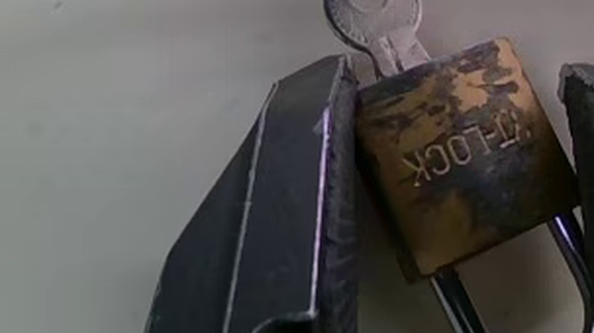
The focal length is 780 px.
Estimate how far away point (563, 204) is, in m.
0.094
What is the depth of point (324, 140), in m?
0.076
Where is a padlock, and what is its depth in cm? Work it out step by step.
Position in the image: (467, 169)
Edge pixels: (380, 209), (556, 135)
Apparent span = √((556 − 380)² + (209 − 135)²) = 191 px
Real span ≈ 2.3 cm
Distance from the camera = focal length × real span / apparent span = 780 × 2.3 / 191 = 9.4 cm
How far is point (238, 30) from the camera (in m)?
0.112
